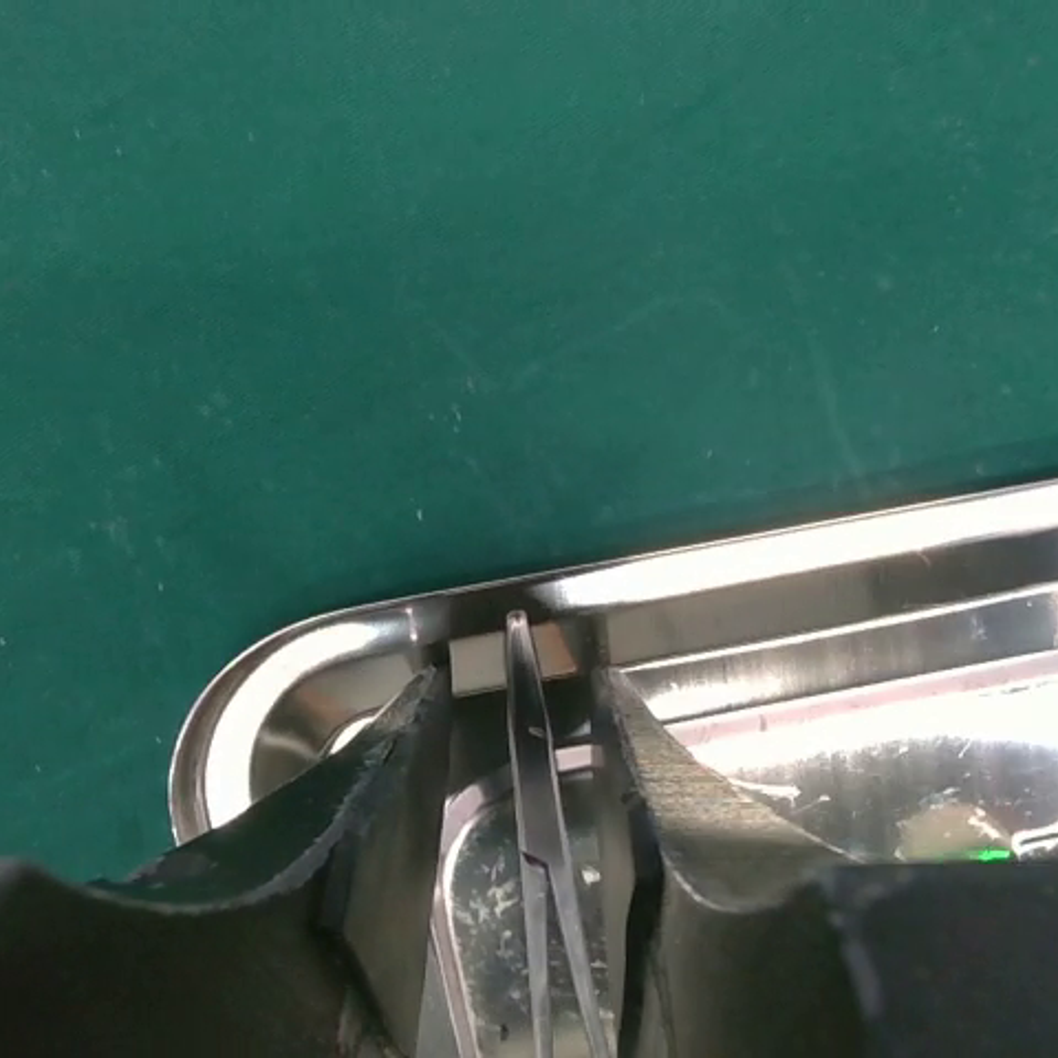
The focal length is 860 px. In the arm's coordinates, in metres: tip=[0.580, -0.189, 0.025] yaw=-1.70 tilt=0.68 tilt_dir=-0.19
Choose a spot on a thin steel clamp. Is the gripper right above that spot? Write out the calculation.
Thin steel clamp: pixel (538, 851)
Spot straight below the gripper: (522, 678)
Error right in the image ~ 0.003 m
Error up in the image ~ -0.033 m
Image right, in the arm's axes = (cos(yaw), sin(yaw)) = (cos(-1.70), sin(-1.70)) = (-0.129, -0.992)
Image up, in the arm's axes = (-sin(yaw), cos(yaw)) = (0.992, -0.129)
Move = error right * image right + error up * image up = 0.003 * (-0.129, -0.992) + (-0.033) * (0.992, -0.129) = (-0.033, 0.001) m
Target = tip + move = (0.580, -0.189) + (-0.033, 0.001) = (0.547, -0.188) m
Distance to move = sqrt((-0.033)**2 + 0.001**2) = 0.033 m
Lined up (within 0.02 m)? 0.033 >= 0.02, so no
